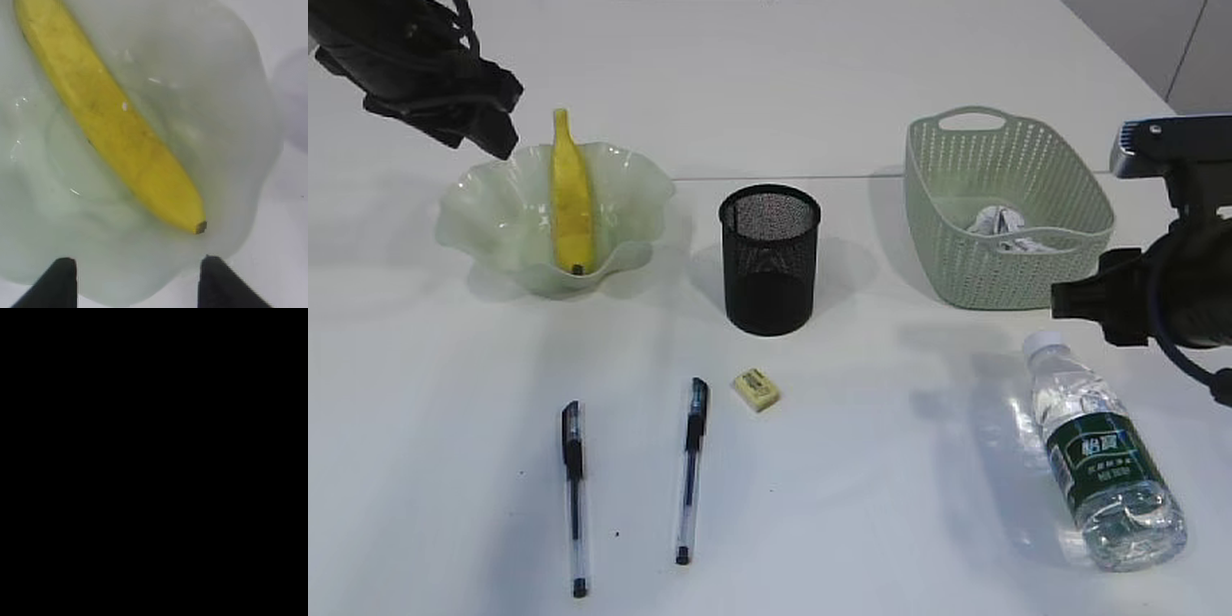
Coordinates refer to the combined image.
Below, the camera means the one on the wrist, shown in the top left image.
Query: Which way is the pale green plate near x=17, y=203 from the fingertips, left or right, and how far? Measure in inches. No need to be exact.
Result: left: 3
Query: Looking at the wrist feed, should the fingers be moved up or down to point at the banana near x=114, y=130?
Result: up
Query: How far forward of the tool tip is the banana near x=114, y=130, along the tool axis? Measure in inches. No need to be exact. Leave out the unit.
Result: 6
